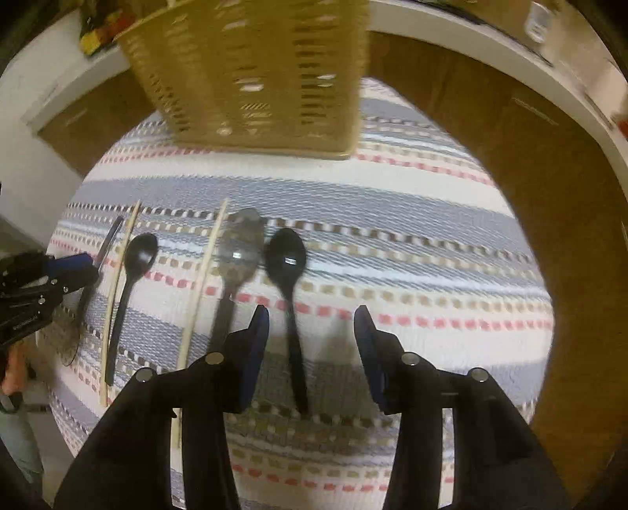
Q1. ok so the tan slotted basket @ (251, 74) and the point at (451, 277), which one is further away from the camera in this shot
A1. point at (451, 277)

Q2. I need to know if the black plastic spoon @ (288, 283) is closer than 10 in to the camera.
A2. yes

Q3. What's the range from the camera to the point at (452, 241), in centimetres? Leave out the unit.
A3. 15.9

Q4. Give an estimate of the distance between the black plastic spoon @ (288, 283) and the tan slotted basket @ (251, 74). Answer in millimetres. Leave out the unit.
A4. 141

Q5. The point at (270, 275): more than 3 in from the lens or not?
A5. yes

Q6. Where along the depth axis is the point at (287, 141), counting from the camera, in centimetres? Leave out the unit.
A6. 17.8

